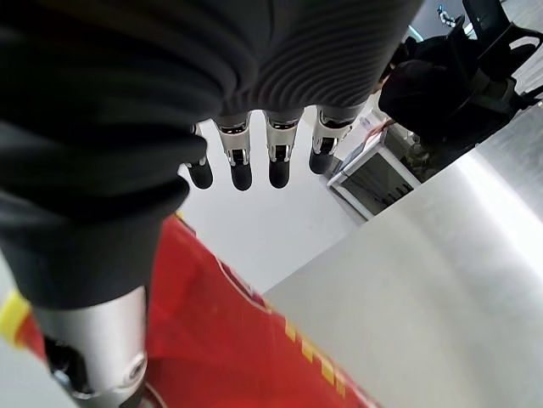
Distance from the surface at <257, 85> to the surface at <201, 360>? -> approx. 9.3 cm
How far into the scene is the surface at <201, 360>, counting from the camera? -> approx. 9.7 cm
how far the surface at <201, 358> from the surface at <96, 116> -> approx. 8.6 cm
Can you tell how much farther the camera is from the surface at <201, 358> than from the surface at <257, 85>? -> approx. 2.5 cm
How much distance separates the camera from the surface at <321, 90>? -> approx. 7.9 cm
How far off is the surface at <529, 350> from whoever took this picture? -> approx. 19.3 cm
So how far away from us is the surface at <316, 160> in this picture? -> approx. 17.3 cm
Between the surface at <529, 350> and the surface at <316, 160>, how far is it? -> approx. 21.2 cm
